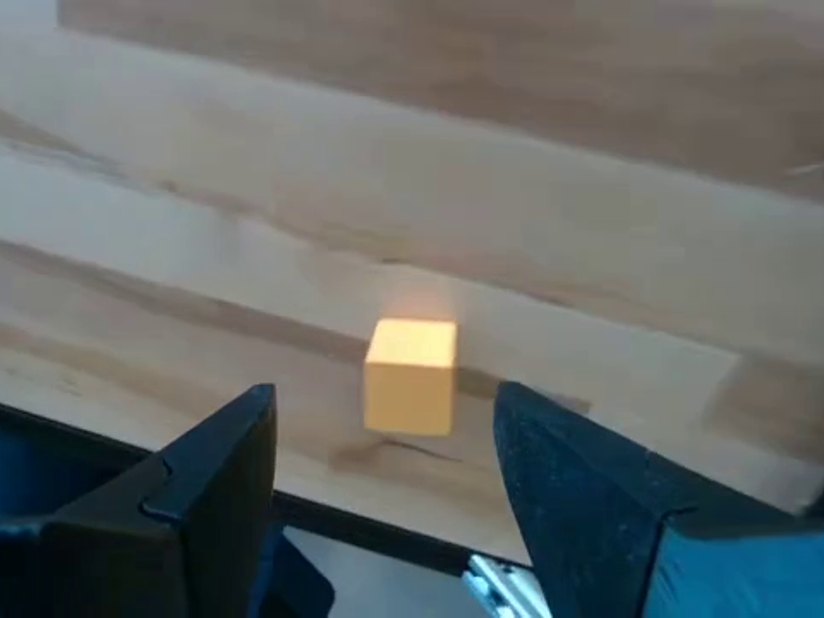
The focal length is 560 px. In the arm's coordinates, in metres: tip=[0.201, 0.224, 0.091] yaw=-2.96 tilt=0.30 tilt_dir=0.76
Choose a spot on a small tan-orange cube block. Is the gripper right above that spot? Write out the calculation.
Small tan-orange cube block: at (414, 344)
Where the gripper would land: (441, 226)
Error right in the picture ≈ -0.004 m
Error up in the picture ≈ -0.038 m
Picture right, in the arm's axes = (cos(yaw), sin(yaw)) = (cos(-2.96), sin(-2.96)) = (-0.984, -0.181)
Picture up, in the arm's axes = (-sin(yaw), cos(yaw)) = (0.181, -0.984)
Move = error right × picture right + error up × picture up = -0.004 × (-0.984, -0.181) + (-0.038) × (0.181, -0.984) = (-0.003, 0.038) m
New position = tip + move = (0.201, 0.224) + (-0.003, 0.038) = (0.198, 0.262) m
Distance to move = √((-0.003)² + 0.038²) = 0.038 m
Lined up (within 0.02 m)? 0.038 ≥ 0.02, so no
